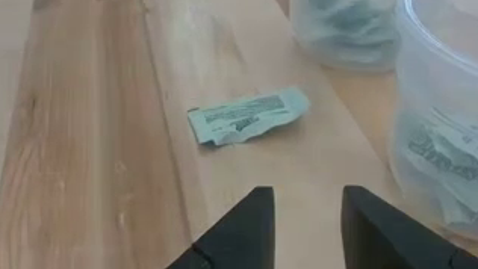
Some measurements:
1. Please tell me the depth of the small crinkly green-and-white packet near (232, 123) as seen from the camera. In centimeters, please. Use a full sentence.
The small crinkly green-and-white packet near (232, 123) appears at a camera distance of 26.0 cm.
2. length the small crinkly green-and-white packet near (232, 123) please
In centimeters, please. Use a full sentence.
In real life, the small crinkly green-and-white packet near (232, 123) is about 6.6 cm long.
